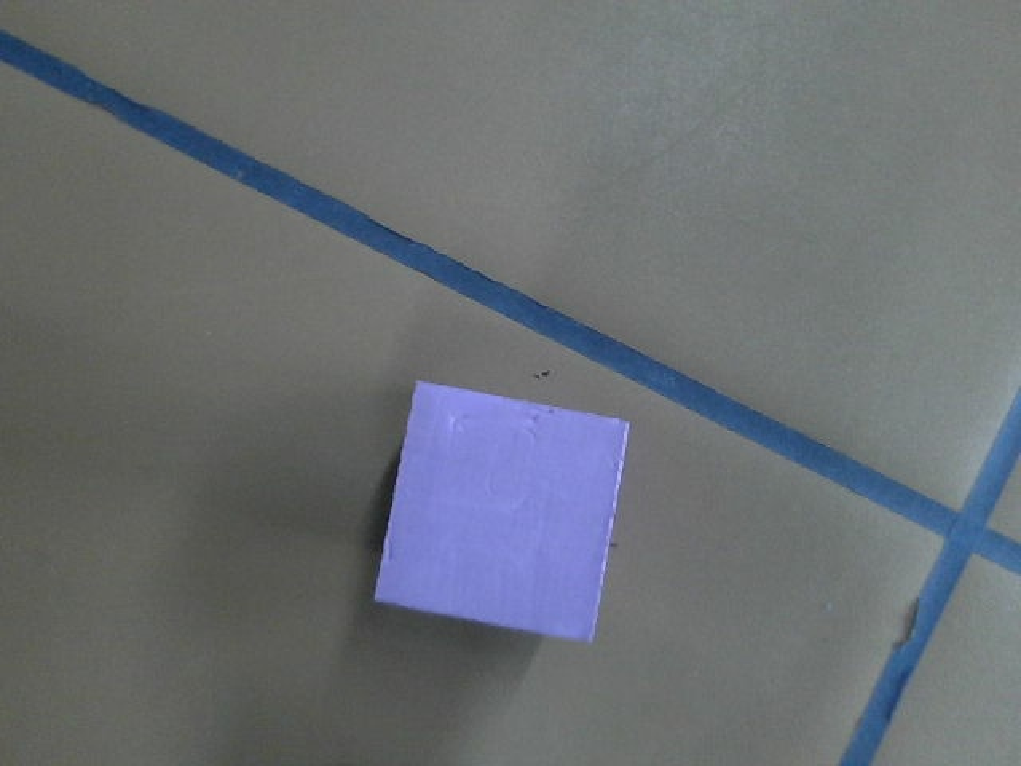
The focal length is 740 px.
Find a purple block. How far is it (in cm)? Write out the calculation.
Position in the image: (504, 495)
Edges: (483, 621), (525, 403)
Size in pixels = √((525 − 483)² + (621 − 403)²) = 222 px
Real size ≈ 5.9 cm
Distance = focal length × real size ÷ size in pixels = 740 × 5.9 ÷ 222 = 19.7 cm
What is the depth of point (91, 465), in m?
0.259
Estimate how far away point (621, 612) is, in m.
0.257
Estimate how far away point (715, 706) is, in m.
0.256
